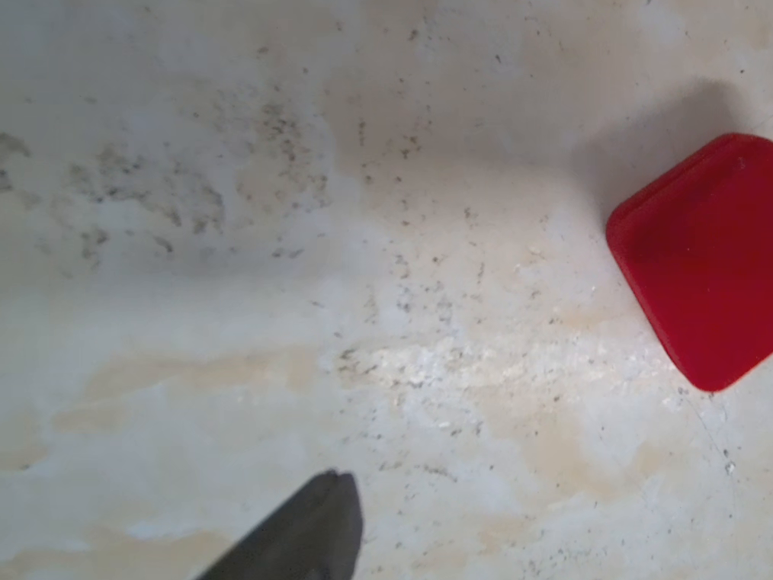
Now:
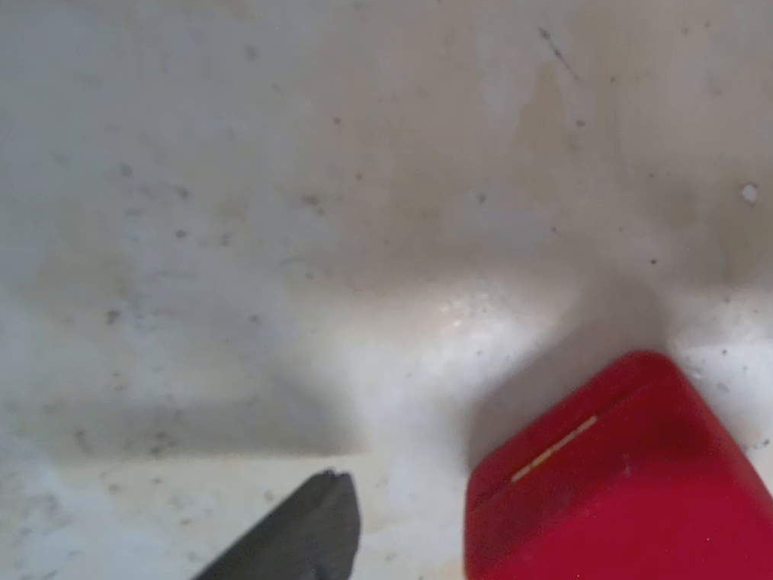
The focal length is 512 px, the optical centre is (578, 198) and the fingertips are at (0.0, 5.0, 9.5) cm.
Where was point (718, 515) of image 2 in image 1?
out of view
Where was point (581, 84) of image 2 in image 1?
out of view
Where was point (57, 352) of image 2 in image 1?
[371, 53]
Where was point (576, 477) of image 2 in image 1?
[699, 189]
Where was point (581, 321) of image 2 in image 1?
[694, 107]
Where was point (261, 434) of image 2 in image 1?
[477, 154]
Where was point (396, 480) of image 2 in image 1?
[553, 219]
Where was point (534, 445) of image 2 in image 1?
[659, 188]
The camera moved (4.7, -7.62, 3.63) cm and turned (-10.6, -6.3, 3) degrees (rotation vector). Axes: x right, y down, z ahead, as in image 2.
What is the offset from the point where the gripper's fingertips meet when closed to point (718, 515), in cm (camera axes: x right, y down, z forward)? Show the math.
Match in image 1: out of view, so can't triangulate
Depth by eye ≈ 9.8 cm
Right of the camera ≈ 2.7 cm
Down from the camera ≈ 5.7 cm
From the fingertips = (right, down, depth) - fingertips = (2.7, 5.7, 9.8) - (0.0, 5.0, 9.5) = (2.7, 0.7, 0.3) cm
Between the fingers? maybe
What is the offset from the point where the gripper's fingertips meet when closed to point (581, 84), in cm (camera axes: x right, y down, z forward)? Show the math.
Match in image 1: out of view, so can't triangulate
Depth by eye ≈ 8.4 cm
Right of the camera = (x - centre x) · depth / focal length = (581 - 578) · 8.4 / 512 = 0.0 cm
Down from the camera = (y - centre y) · depth / focal length = (84 - 198) · 8.4 / 512 = -1.9 cm
From the fingertips = (right, down, depth) - fingertips = (0.0, -1.9, 8.4) - (0.0, 5.0, 9.5) = (0.0, -6.9, -1.1) cm
Between the fingers? no
